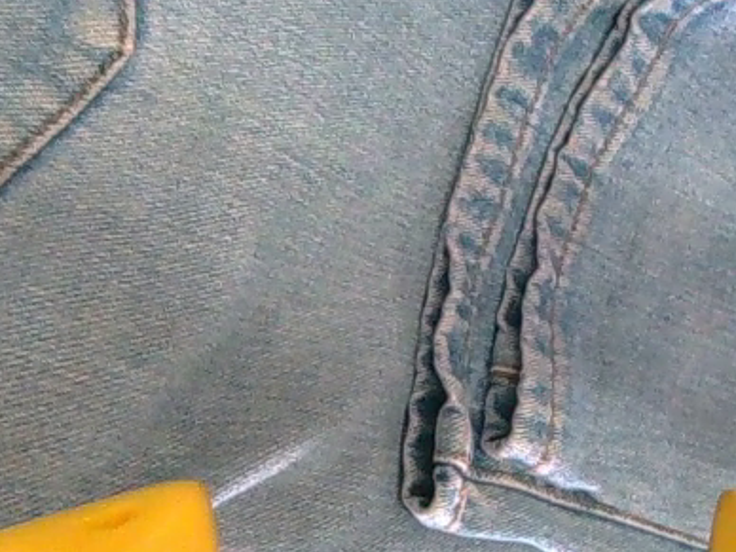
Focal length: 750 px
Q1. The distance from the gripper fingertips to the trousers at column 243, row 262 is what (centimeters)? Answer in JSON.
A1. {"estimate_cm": 9.0}

